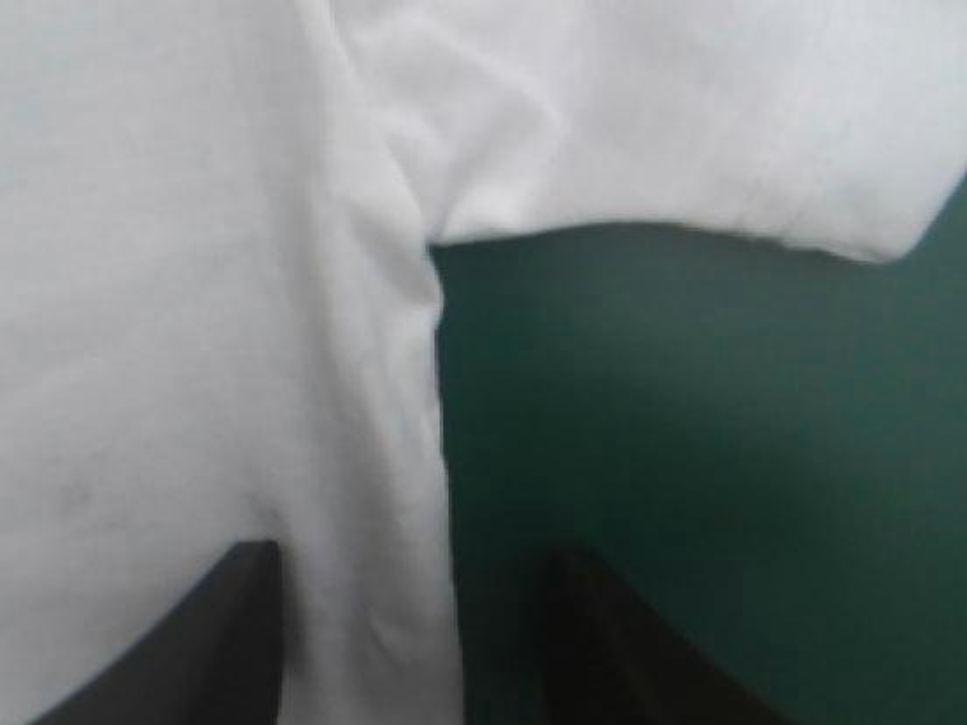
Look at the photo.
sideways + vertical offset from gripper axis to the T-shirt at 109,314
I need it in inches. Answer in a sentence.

Jog 1.6 inches to the left and 1.6 inches up.

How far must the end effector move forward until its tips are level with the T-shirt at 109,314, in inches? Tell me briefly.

0.4 inches in the pointing direction.

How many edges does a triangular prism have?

A triangular prism has nine edges.

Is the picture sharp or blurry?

It is rather blurry, with soft detail and fuzzy dark shapes along the bottom edge.

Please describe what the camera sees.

A white piece of clothing, which looks like a T-shirt, lies on a dark green surface. Its body fills the left side and a short sleeve reaches out to the right along the top. Two dark, blurry gripper fingers poke in from the bottom edge.

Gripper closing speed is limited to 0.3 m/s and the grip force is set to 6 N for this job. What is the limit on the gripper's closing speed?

The gripper's closing speed is limited to 0.3 m/s.

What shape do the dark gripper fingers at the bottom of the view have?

They are wedge-like, narrowing toward blunt tips.

